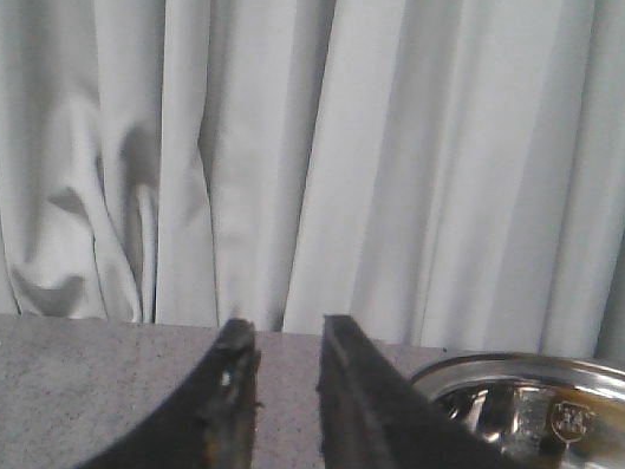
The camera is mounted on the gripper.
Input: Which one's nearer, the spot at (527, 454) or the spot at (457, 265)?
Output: the spot at (527, 454)
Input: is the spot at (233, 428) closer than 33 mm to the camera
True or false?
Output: false
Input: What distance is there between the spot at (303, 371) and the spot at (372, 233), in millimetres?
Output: 178 mm
